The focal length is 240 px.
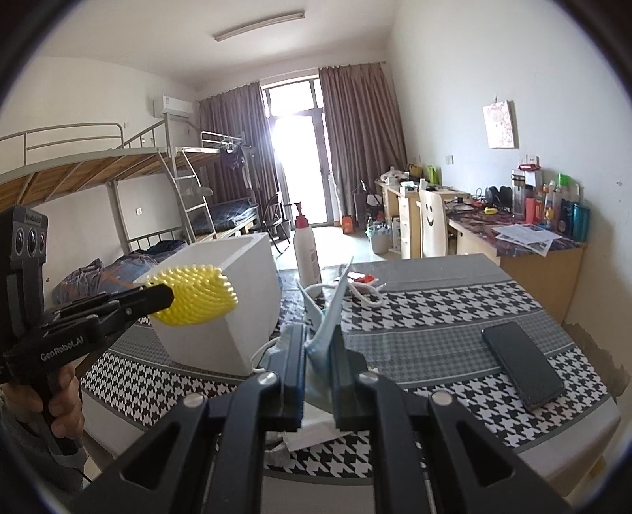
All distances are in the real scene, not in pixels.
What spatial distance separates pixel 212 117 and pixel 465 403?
4.691m

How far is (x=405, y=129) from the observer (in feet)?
9.961

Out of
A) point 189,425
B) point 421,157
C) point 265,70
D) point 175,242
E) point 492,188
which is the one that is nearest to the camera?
point 189,425

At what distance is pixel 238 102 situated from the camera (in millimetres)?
3242

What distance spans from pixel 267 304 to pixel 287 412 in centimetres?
33.2

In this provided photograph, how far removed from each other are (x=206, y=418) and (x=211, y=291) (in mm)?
119

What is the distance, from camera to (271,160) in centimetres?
360.5

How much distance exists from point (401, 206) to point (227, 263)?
1.974 m

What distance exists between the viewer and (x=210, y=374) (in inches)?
12.78

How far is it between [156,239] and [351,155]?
3035mm

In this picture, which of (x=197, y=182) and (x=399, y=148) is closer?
(x=197, y=182)

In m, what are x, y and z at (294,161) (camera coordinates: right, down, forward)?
(-0.365, -1.804, 3.761)

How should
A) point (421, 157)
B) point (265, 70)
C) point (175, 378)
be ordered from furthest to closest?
point (265, 70) > point (421, 157) > point (175, 378)

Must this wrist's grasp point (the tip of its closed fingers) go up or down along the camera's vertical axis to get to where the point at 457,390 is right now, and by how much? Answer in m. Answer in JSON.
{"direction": "down", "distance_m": 0.113}

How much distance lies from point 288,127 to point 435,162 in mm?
2512

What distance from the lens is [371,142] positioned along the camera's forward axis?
11.050ft

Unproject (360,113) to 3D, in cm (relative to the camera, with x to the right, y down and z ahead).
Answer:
(69.2, -244.3, 318.8)

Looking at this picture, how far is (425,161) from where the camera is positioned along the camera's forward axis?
8.374ft

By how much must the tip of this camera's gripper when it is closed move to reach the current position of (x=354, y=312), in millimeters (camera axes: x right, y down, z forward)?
(69, 42, 308)

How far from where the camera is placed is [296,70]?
2.960 metres

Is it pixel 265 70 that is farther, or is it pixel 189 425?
pixel 265 70

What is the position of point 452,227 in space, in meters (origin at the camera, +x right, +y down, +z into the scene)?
(0.642, -0.196, 1.003)

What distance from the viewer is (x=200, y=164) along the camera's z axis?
9.935 ft

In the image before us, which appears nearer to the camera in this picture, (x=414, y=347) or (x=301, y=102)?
(x=414, y=347)

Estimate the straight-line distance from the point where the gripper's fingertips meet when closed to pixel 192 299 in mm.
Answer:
100

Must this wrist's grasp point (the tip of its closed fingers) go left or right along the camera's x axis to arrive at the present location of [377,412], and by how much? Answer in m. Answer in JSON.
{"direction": "right", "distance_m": 0.017}

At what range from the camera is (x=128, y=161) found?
4.638ft
